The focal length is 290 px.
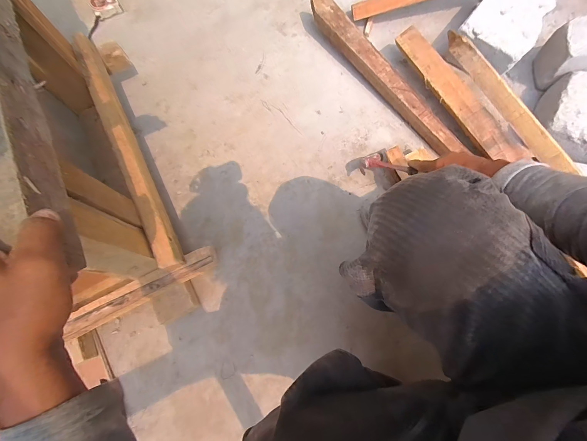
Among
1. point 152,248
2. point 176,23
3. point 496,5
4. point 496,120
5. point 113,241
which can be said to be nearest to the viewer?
point 113,241

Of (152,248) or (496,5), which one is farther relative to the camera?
(496,5)

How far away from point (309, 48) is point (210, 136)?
37.0 cm

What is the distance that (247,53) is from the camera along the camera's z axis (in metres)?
0.80

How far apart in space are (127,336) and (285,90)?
696 mm

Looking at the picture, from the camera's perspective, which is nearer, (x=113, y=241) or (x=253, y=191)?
(x=113, y=241)

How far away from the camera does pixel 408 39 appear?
695 mm

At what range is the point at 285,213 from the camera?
0.68m

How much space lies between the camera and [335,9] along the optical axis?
2.367 feet

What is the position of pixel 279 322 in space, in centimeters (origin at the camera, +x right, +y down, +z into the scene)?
(-3.0, 22.1, 62.6)

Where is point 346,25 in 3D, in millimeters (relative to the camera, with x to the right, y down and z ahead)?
(131, -483, 715)

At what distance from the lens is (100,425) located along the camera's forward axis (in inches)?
8.02

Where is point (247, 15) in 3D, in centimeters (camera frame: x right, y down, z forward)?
(-13.4, -59.3, 83.5)

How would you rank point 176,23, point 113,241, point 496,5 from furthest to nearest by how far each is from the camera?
point 176,23 > point 496,5 > point 113,241

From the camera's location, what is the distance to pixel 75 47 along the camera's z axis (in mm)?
636

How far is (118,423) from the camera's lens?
0.22 m

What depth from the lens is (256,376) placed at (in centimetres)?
59.8

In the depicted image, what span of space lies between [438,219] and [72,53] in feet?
2.64

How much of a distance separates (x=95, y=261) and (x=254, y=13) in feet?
2.62

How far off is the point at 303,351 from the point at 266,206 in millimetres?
330

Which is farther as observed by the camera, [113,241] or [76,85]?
[76,85]

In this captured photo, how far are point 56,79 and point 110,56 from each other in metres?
0.16

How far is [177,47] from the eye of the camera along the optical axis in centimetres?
81.9
